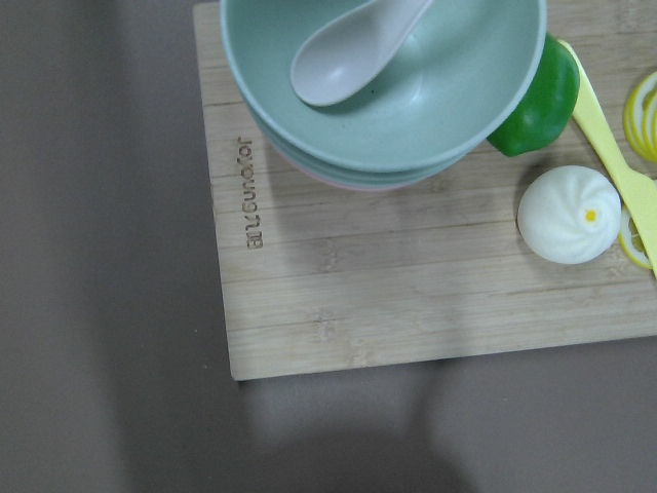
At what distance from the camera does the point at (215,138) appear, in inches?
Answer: Looks like 11.8 inches.
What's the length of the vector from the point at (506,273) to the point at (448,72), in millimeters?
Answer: About 138 millimeters apart.
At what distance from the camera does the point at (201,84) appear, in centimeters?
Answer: I'd estimate 29.8 centimeters.
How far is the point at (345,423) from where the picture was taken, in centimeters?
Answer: Roughly 32.7 centimeters.
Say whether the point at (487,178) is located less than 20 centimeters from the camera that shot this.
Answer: No
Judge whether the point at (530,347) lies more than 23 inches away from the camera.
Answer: No
